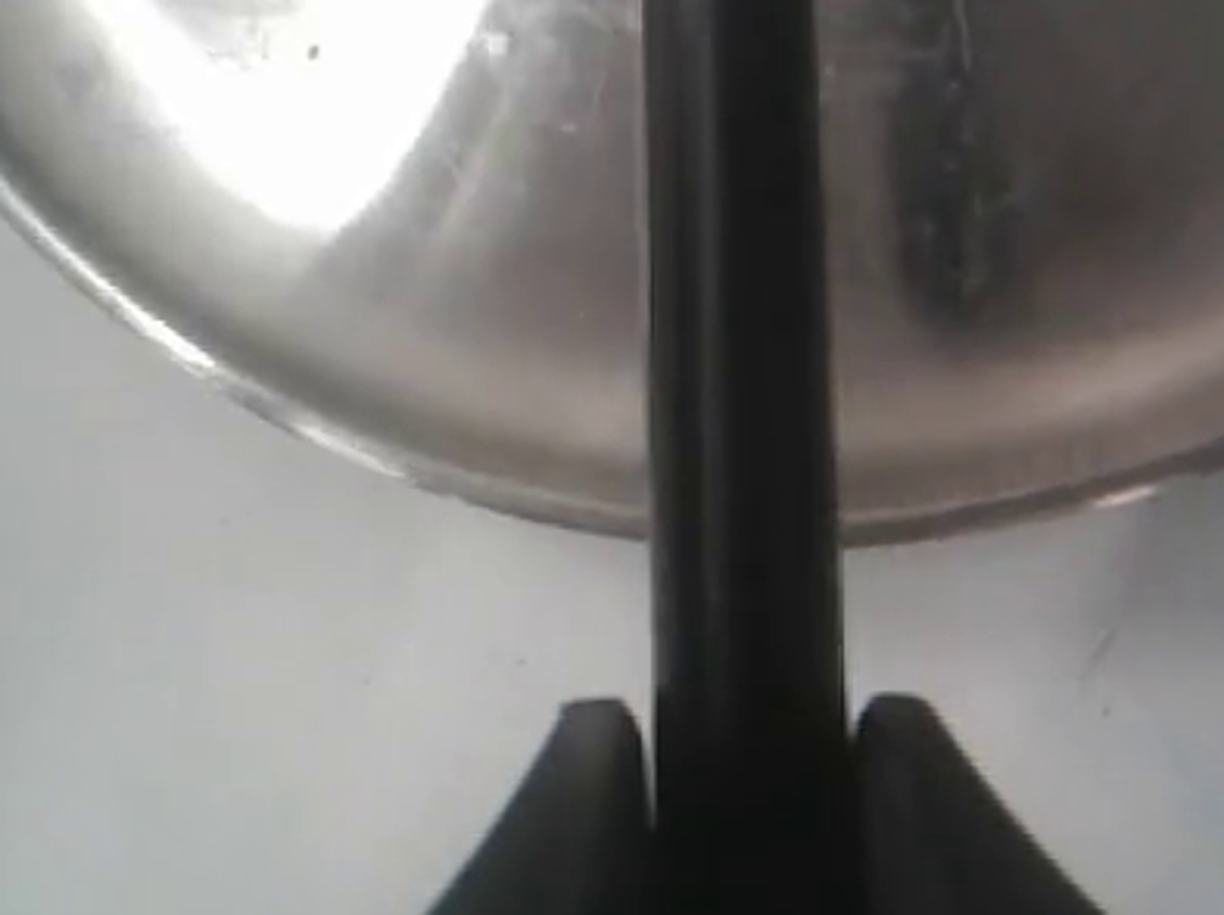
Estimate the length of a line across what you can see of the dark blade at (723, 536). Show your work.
True span ≈ 1.4 cm
Endpoints: (651, 539), (837, 533)
Span in pixels = sqrt((837 - 651)^2 + (539 - 533)^2) = 186 px
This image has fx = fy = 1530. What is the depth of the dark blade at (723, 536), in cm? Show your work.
Distance from the camera = focal length * true span / span in pixels = 1530 * 1.4 / 186 = 11.5 cm
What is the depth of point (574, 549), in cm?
20.1
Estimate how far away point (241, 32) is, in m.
0.19
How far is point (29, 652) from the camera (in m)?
0.22
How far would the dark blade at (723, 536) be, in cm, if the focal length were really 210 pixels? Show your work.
Distance from the camera = focal length * true span / span in pixels = 210 * 1.4 / 186 = 1.6 cm
